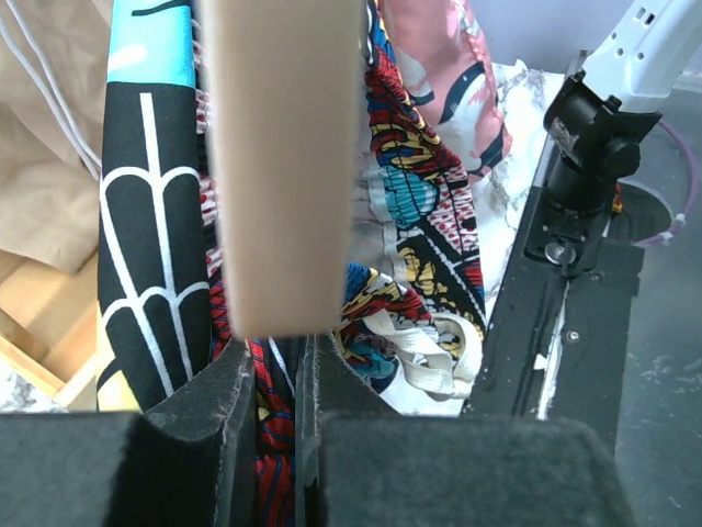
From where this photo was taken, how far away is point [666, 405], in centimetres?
43.3 centimetres, roughly.
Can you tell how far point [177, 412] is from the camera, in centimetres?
The depth is 7.5 centimetres.
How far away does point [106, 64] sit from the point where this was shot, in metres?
Depth: 0.385 metres.
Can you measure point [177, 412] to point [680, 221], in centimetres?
My estimate is 61.7 centimetres.
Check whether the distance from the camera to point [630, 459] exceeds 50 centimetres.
No.
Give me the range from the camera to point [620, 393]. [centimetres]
43.9 centimetres.
